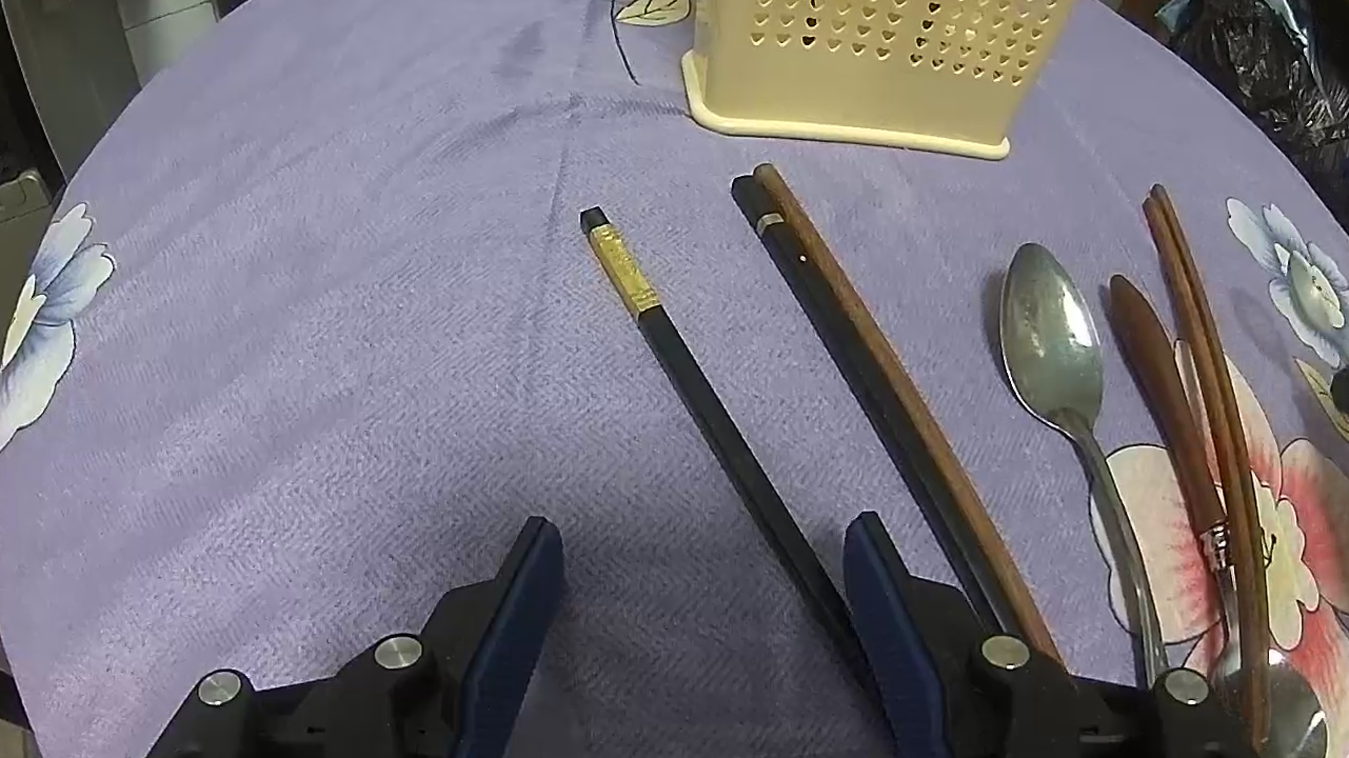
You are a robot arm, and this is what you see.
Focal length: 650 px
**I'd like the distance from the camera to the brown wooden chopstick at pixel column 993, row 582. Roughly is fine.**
about 13cm

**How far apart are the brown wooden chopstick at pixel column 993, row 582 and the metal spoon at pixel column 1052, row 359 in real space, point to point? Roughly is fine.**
about 6cm

